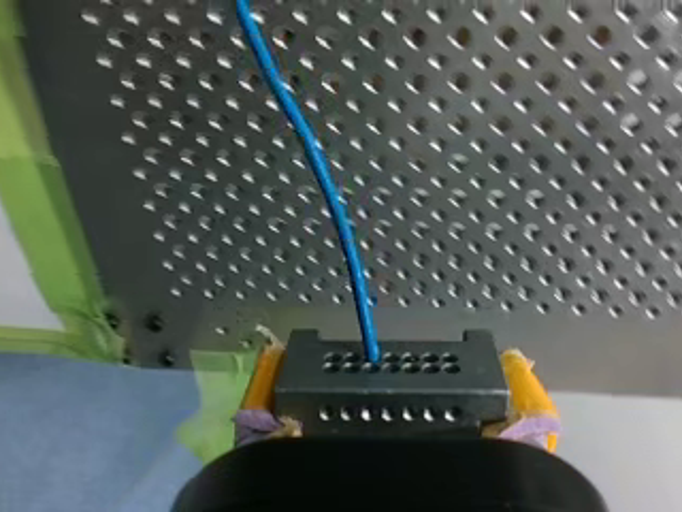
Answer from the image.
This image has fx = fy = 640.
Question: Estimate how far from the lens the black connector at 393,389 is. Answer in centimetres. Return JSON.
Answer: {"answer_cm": 10.8}

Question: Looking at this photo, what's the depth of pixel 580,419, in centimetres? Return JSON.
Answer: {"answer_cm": 40.5}

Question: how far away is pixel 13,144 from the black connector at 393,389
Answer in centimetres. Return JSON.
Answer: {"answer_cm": 31.8}

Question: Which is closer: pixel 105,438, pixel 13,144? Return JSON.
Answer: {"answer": "pixel 13,144"}

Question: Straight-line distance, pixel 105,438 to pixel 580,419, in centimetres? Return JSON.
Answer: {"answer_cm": 40.0}

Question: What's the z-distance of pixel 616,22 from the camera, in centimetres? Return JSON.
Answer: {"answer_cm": 27.0}

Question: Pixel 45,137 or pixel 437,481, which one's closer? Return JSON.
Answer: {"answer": "pixel 437,481"}

